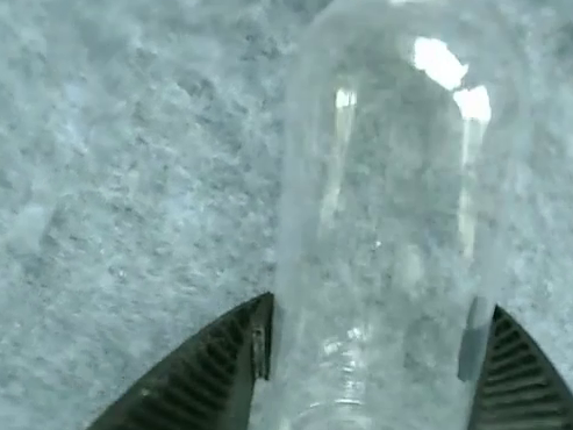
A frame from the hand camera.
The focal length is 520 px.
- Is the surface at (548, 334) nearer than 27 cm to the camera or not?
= yes
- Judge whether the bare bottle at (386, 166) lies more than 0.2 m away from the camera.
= no
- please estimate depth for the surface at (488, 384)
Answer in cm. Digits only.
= 9.4
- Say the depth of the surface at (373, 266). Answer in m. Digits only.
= 0.114
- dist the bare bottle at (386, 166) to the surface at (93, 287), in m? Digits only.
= 0.073
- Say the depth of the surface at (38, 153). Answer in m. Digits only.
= 0.116
